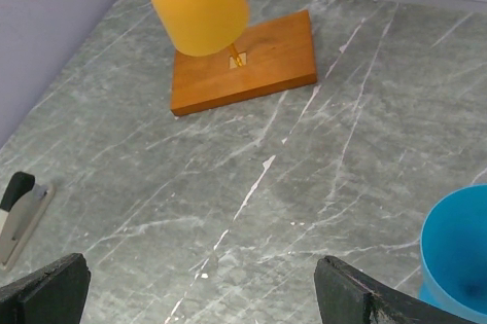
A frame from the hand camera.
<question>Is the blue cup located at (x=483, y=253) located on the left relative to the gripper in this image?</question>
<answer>Nope</answer>
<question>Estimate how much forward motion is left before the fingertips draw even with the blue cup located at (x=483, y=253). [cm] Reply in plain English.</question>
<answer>Projected onto the approach axis, the distance from the fingertips to the blue cup located at (x=483, y=253) comes to 9.1 centimetres.</answer>
